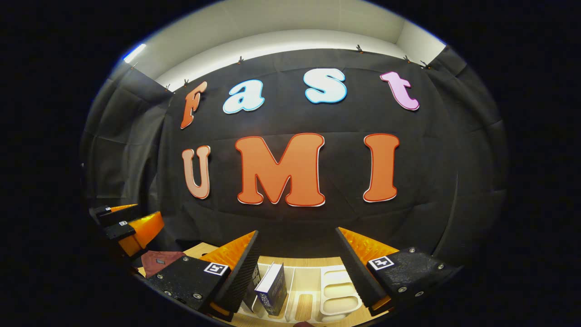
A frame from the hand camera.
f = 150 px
1. What distance is the spot at pixel [411, 199] from the camera at?
42.8 cm or so.
2. Let me know the depth of the spot at pixel [408, 123].
Maybe 41.3 cm.
3. depth of the spot at pixel [337, 83]
Estimated at 48.6 cm.
